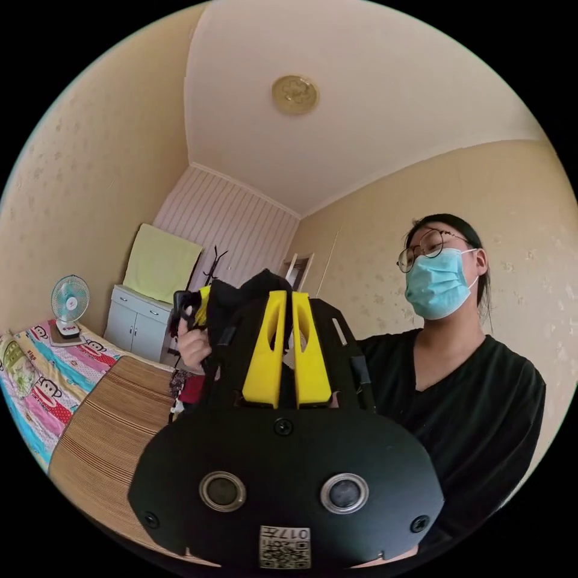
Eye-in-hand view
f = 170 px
Quick one: depth of pixel (199,281) (feet)?
Estimated at 7.7 ft.
How much farther into the scene does pixel (213,198) lie than pixel (162,222) (feet)?
The gap is 1.3 ft.
Estimate how far from the lens pixel (189,233) is. Answer in feet.
That's 7.8 ft.
which is deeper pixel (165,203) or pixel (154,277)
Pixel (165,203), I'd say.
please estimate depth for pixel (168,208)
Answer in feet.
Its depth is about 7.1 ft.
How much distance lies between pixel (165,203) and pixel (189,233), point to point (feet)?
I get 2.5 ft.
Tell me the distance between pixel (213,198) and pixel (199,281). Answer in feet.
The distance is about 5.0 ft.
